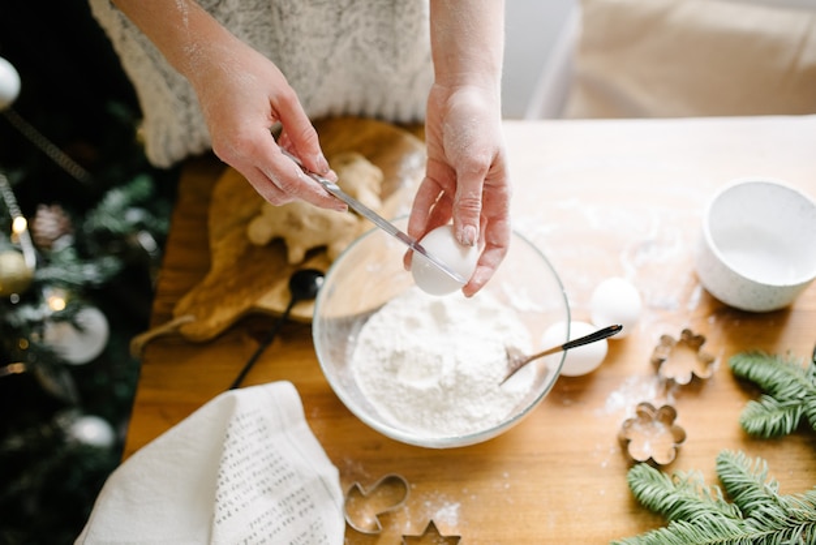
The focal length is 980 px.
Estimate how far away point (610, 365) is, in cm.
86.4
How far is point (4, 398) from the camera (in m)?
1.159
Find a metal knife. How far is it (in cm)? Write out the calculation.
Position in the image: (377, 219)
Edge pixels: (280, 150), (466, 283)
Apparent span = sqrt((466 - 280)^2 + (283 - 150)^2) = 229 px
Real span: about 17.7 cm
Depth = focal length * real span / apparent span = 980 * 17.7 / 229 = 75.7 cm
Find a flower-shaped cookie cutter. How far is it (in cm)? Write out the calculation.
Position in the image: (652, 434)
Edge pixels: (618, 434), (684, 433)
Apparent span = sqrt((684 - 618)^2 + (434 - 433)^2) = 66 px
Real span: about 5.6 cm
Depth = focal length * real span / apparent span = 980 * 5.6 / 66 = 83.2 cm
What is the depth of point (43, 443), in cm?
103.9
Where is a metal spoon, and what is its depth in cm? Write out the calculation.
Position in the image: (579, 342)
Edge pixels: (507, 365), (622, 326)
Apparent span = sqrt((622 - 507)^2 + (365 - 326)^2) = 121 px
Real span: about 10.3 cm
Depth = focal length * real span / apparent span = 980 * 10.3 / 121 = 83.4 cm
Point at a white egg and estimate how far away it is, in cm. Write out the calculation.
Position in the image: (445, 254)
Edge pixels: (424, 291), (456, 241)
Apparent span = sqrt((456 - 424)^2 + (291 - 241)^2) = 59 px
Real span: about 4.7 cm
Depth = focal length * real span / apparent span = 980 * 4.7 / 59 = 78.1 cm
